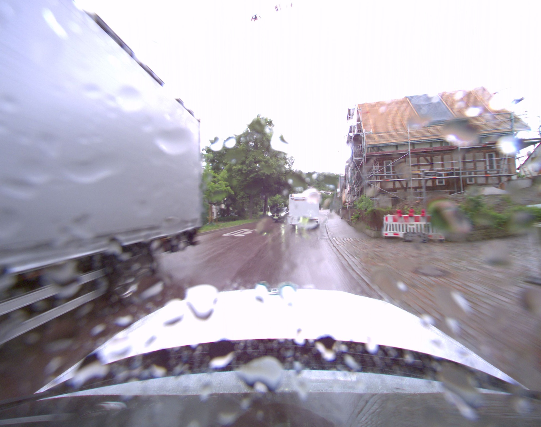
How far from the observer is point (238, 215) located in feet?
114

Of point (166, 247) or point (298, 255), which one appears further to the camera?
point (298, 255)

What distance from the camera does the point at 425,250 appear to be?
719cm

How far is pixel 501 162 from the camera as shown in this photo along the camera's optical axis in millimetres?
15269

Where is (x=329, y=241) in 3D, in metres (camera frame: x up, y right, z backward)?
(-1.24, 2.70, -10.04)

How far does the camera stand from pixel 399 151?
15934mm

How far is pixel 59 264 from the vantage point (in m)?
2.41

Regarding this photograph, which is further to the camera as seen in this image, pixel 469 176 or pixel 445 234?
pixel 469 176

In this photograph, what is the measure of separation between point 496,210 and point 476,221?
1.71m

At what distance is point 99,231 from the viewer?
8.93ft

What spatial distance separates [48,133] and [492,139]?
75.8 feet

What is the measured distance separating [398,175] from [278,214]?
12.0 meters

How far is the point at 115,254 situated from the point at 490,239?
1170 centimetres

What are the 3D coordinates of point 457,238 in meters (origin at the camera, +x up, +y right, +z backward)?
(-0.91, 7.02, -8.16)

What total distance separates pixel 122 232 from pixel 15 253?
1.16m

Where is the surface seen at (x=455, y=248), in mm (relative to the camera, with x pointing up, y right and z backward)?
(-1114, 6027, -7071)

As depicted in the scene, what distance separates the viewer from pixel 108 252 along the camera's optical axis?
3.10 m

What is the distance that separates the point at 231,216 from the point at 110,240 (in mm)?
29145

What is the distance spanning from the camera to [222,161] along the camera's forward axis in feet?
94.1

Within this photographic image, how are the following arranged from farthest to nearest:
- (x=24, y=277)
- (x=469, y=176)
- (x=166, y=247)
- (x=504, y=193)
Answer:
1. (x=469, y=176)
2. (x=504, y=193)
3. (x=166, y=247)
4. (x=24, y=277)

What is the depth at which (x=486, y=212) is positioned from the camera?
897 centimetres

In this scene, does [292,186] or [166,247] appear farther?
[292,186]

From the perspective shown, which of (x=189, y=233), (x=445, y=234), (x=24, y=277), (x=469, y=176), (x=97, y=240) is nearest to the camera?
(x=24, y=277)
